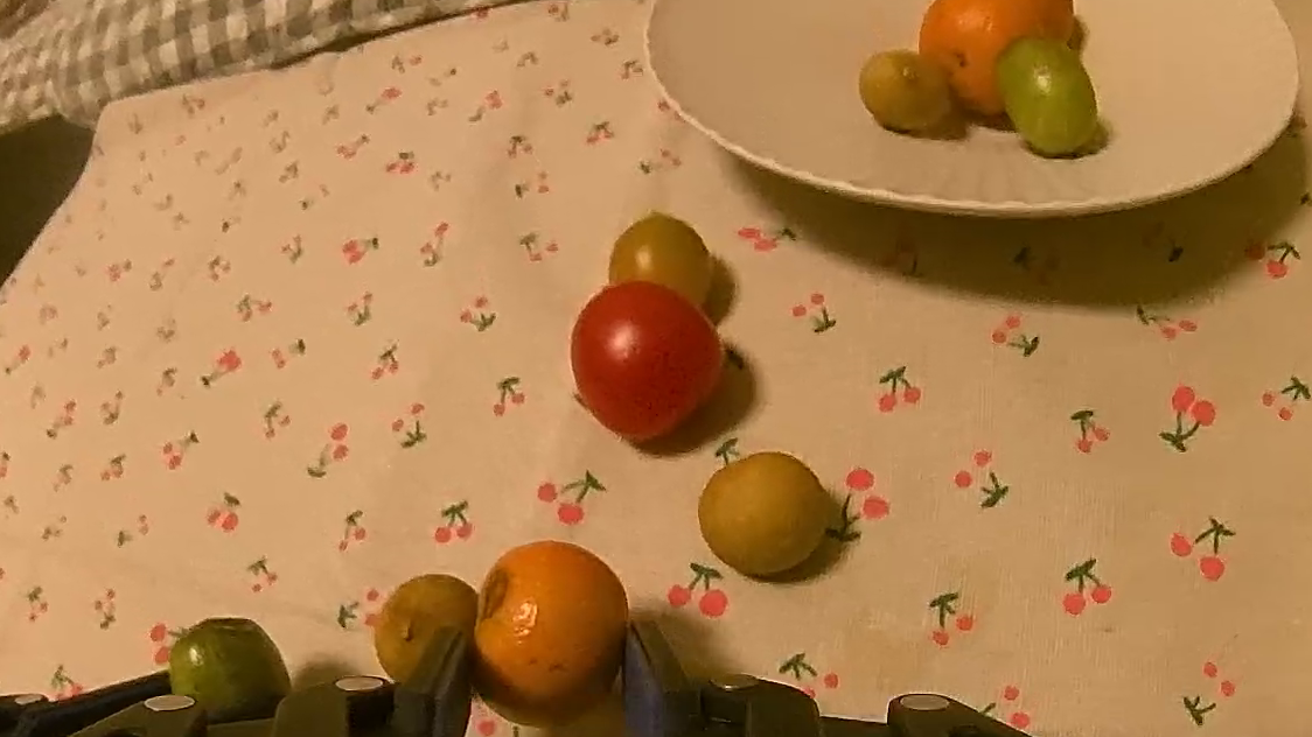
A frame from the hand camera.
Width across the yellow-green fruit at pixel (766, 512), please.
2.7 centimetres.

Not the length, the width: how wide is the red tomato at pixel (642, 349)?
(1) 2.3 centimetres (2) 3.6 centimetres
(2)

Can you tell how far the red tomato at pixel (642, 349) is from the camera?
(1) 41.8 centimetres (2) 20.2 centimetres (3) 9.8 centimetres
(2)

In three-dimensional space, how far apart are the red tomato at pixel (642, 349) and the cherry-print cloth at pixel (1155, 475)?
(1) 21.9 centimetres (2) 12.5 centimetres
(2)

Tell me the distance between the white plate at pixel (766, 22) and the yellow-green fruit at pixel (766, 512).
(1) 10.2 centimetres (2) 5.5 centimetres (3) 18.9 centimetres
(3)

